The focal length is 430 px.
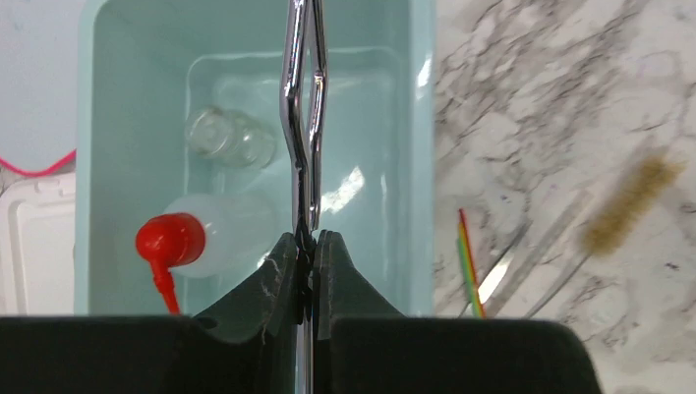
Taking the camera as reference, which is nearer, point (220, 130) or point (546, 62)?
point (220, 130)

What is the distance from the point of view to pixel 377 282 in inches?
14.47

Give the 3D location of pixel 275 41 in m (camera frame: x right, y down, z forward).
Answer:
(-0.055, -0.118, 0.319)

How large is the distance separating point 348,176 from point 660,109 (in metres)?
0.252

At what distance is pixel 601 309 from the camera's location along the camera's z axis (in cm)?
34.7

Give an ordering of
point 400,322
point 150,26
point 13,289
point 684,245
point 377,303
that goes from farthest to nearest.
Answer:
point 13,289 > point 684,245 > point 150,26 > point 377,303 > point 400,322

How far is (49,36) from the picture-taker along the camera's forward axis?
32.1 cm

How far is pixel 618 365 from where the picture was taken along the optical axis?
0.345 metres

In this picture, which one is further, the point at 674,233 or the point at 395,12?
the point at 674,233

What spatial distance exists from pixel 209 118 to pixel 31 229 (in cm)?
26.2

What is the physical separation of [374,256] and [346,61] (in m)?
0.166

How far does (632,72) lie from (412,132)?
0.235 metres

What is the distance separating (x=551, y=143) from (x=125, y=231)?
0.329 meters

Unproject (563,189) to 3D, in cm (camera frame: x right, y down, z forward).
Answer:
(17.5, -0.6, 34.9)

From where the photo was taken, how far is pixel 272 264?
10.9 cm

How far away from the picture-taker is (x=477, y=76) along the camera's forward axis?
358 mm

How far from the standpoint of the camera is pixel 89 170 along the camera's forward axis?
251mm

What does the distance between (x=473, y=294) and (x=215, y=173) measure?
0.815 feet

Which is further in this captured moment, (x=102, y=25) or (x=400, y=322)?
(x=102, y=25)

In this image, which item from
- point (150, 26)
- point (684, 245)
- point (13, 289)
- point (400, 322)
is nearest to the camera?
point (400, 322)

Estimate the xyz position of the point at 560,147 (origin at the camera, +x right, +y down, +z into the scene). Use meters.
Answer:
(0.173, -0.040, 0.349)

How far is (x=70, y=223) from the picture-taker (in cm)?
40.4

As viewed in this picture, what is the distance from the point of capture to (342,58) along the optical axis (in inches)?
13.50
